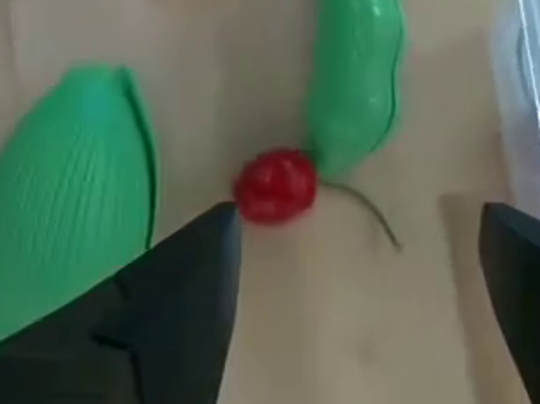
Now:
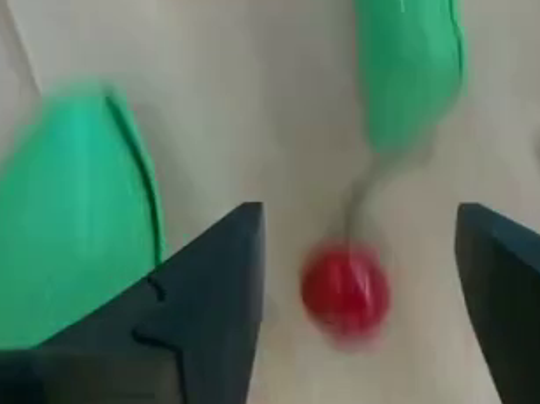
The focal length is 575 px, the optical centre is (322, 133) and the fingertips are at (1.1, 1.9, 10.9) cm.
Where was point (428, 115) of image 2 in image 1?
[355, 152]
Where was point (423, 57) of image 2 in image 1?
[362, 103]
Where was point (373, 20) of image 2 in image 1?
[327, 63]
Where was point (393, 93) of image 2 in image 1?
[330, 128]
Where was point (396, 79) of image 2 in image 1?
[335, 117]
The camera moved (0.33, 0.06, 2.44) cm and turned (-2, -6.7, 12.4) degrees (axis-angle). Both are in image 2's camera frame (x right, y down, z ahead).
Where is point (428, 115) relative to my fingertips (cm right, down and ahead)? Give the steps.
In image 1: (355, 152)
Lens distortion: small
With the camera's turn undone = (355, 152) rotated by (2, 6.7, -12.4) degrees = (424, 117)
Parallax in x = 424 − 428 = -4 px, too small to triangulate
Depth ≈ 15.2 cm
Right of the camera = (x − centre x) × depth ÷ focal length = (428 − 322) × 15.2 ÷ 575 = 2.8 cm
Down from the camera = (y − centre y) × depth ÷ focal length = (115 − 133) × 15.2 ÷ 575 = -0.5 cm
Offset = (right, down, depth) − fingertips = (2.8, -0.5, 15.2) − (1.1, 1.9, 10.9) = (1.7, -2.4, 4.3) cm
Is that point where the fingertips would close? no
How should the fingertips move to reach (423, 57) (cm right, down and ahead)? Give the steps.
In image 1: (362, 103)
Lens distortion: small, but the shift is too small to rely on once the turn is undone
Depth ≈ 14.6 cm
Right of the camera = (x − centre x) × depth ÷ focal length = (423 − 322) × 14.6 ÷ 575 = 2.6 cm
Down from the camera = (y − centre y) × depth ÷ focal length = (57 − 133) × 14.6 ÷ 575 = -1.9 cm
Offset = (right, down, depth) − fingertips = (2.6, -1.9, 14.6) − (1.1, 1.9, 10.9) = (1.5, -3.8, 3.7) cm
Is that point where the fingertips would close? no
